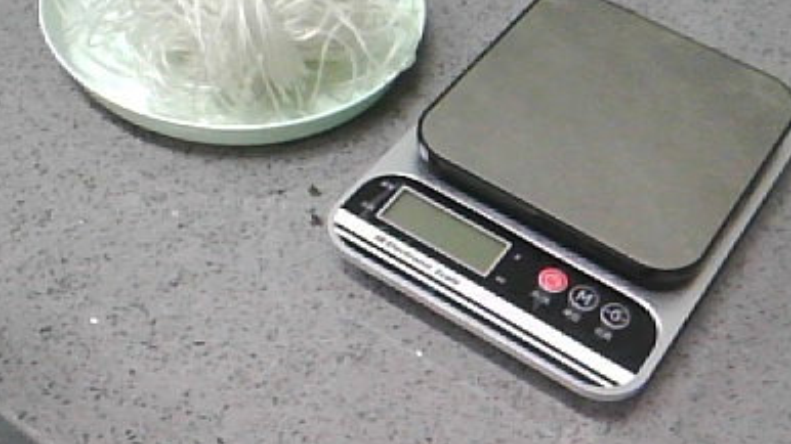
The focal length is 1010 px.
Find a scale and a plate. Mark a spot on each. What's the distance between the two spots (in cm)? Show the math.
Scale: at (564, 203), depth ≈ 41.5 cm
Plate: at (150, 105), depth ≈ 45.6 cm
Difference in the image plane ≈ 18.8 cm
Depth difference = 45.6 - 41.5 = 4.1 cm
Total distance = √(difference in the image plane² + depth difference²) = √(18.8² + 4.1²) = 19.2 cm
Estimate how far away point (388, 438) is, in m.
0.38
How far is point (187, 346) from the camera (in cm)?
39.8
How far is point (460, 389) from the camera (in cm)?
39.9
